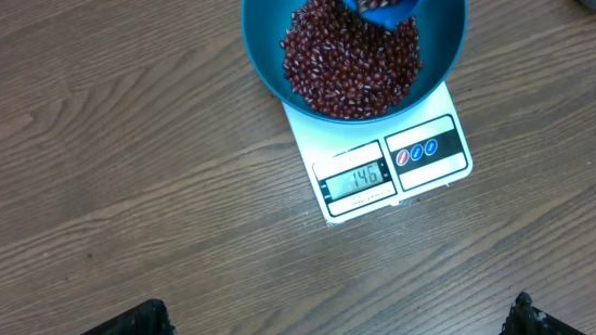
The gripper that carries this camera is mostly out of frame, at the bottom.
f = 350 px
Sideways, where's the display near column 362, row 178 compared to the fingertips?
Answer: Right 1.8 cm
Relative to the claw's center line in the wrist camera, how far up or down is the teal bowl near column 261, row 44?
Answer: Up 5.7 cm
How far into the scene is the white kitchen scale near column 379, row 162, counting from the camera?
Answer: 33.7 cm
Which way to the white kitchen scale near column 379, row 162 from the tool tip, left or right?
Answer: Right
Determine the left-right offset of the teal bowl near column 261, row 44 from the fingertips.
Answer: Left 6.6 cm
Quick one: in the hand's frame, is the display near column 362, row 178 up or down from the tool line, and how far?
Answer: Down 6.1 cm
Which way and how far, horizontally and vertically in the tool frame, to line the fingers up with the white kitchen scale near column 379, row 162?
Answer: Right 3.5 cm, then down 4.7 cm
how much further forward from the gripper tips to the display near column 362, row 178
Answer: 24.1 cm
